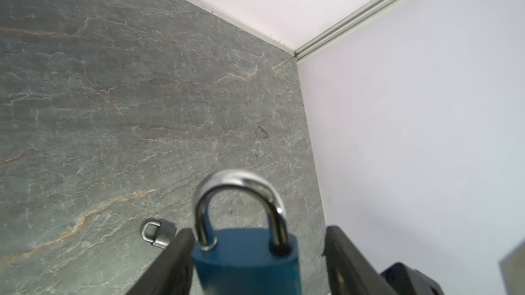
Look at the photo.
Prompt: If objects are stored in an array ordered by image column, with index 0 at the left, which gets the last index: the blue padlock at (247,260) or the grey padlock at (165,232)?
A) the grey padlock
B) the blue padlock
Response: B

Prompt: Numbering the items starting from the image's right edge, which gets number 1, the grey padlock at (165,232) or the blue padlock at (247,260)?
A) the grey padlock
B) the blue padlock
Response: B

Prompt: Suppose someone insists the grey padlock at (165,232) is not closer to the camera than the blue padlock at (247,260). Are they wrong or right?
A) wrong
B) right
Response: B

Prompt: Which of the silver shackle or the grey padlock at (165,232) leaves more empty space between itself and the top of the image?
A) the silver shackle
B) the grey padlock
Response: B

